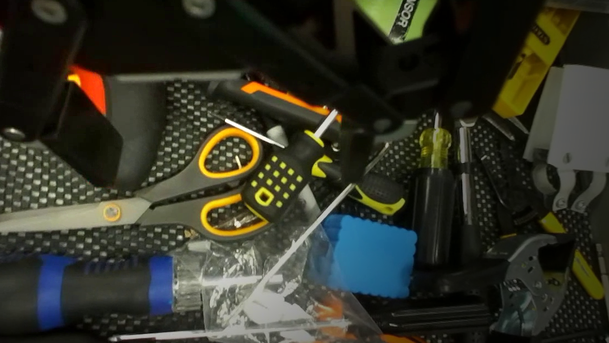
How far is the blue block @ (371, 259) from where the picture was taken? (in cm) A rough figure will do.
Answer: Approx. 30 centimeters.
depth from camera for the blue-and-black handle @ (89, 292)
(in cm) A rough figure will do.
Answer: Approx. 25 centimeters.
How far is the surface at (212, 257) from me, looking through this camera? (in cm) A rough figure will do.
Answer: Approx. 29 centimeters.
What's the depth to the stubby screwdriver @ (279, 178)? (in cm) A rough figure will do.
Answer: Approx. 29 centimeters.
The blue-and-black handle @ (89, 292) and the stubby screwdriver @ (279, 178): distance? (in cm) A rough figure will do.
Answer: Approx. 15 centimeters.
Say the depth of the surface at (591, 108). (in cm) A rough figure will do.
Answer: Approx. 32 centimeters.
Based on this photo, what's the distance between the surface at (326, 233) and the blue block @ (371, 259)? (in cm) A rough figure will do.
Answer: Approx. 4 centimeters.
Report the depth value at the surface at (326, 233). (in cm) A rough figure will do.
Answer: Approx. 31 centimeters.
